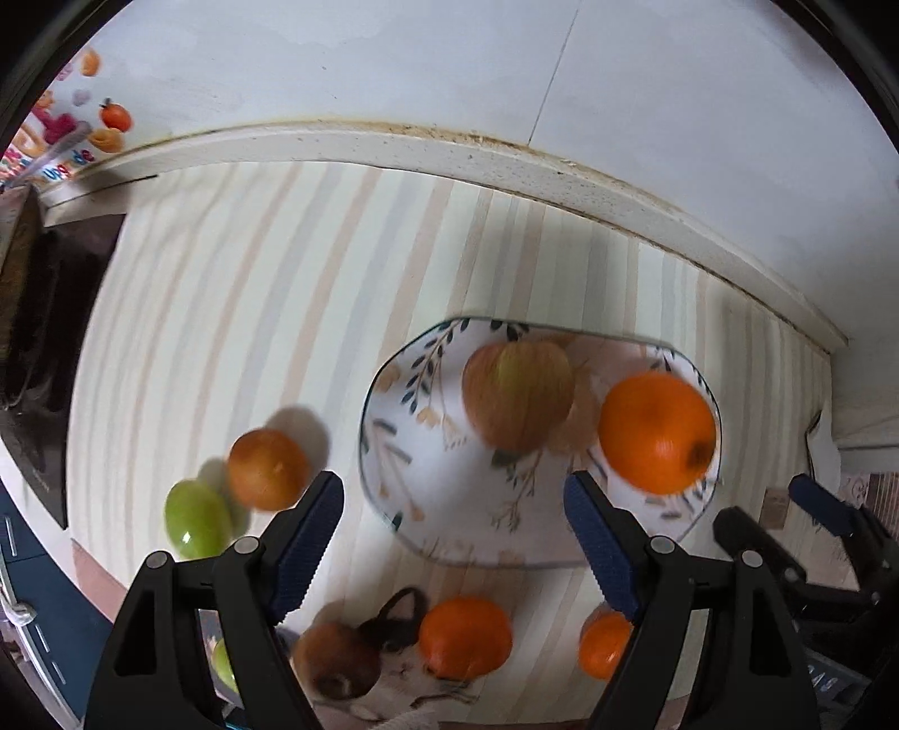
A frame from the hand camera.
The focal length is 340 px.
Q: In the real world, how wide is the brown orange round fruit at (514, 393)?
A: I'd estimate 6.1 centimeters.
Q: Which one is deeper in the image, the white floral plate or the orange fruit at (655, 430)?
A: I think the white floral plate.
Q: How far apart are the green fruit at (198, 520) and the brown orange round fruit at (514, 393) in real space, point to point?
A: Roughly 22.0 centimeters.
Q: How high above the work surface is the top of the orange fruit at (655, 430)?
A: It reaches 8.3 centimeters.
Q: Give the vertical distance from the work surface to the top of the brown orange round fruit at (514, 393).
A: Its top is 6.9 centimeters up.
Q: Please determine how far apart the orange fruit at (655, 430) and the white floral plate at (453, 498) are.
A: Straight line: 13.5 centimeters.
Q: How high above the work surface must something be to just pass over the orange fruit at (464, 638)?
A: It reaches 5.2 centimeters.
